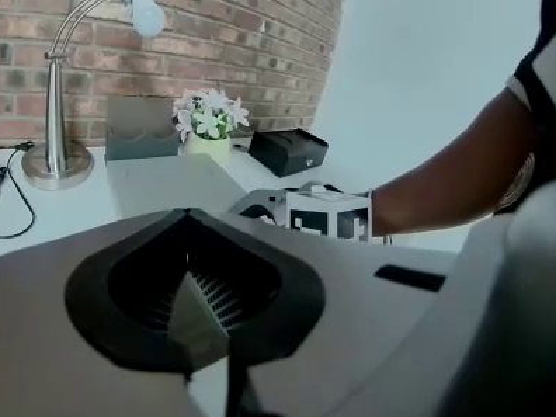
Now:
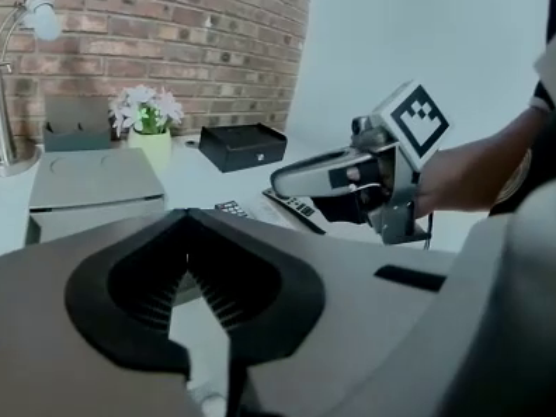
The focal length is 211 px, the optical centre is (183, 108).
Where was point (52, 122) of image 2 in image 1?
[114, 126]
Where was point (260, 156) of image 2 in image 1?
[309, 161]
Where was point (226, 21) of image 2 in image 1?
[277, 27]
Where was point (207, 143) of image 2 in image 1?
[260, 148]
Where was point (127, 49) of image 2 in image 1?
[189, 49]
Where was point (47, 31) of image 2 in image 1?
[149, 24]
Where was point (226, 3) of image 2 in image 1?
[279, 10]
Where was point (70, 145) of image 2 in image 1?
[139, 152]
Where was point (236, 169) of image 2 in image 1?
[289, 173]
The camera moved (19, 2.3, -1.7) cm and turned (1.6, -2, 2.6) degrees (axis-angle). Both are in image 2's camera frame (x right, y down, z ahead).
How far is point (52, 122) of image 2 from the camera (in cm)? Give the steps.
In image 1: (114, 126)
Lens distortion: too large to triangulate
Estimated depth ≈ 48.1 cm
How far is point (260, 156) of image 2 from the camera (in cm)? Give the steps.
In image 1: (309, 161)
Lens distortion: too large to triangulate
Estimated depth ≈ 59.1 cm
